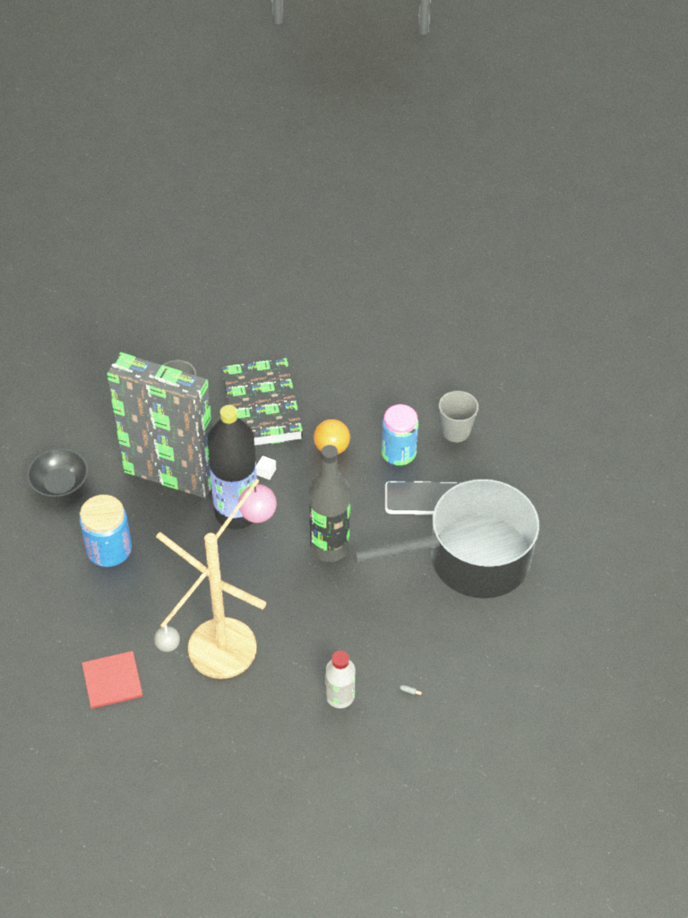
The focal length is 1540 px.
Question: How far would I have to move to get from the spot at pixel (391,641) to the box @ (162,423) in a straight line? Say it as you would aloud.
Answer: sixty centimetres

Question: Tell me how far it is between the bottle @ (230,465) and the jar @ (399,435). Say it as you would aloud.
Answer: thirty-seven centimetres

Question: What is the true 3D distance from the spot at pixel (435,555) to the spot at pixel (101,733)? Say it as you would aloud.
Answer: seventy centimetres

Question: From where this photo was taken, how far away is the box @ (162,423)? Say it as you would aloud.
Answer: two hundred ninety-two centimetres

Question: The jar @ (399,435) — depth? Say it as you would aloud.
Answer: three hundred four centimetres

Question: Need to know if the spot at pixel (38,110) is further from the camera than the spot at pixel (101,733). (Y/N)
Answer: Y

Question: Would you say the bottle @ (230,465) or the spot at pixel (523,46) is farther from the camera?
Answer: the spot at pixel (523,46)

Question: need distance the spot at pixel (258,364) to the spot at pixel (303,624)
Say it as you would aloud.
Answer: sixty-three centimetres

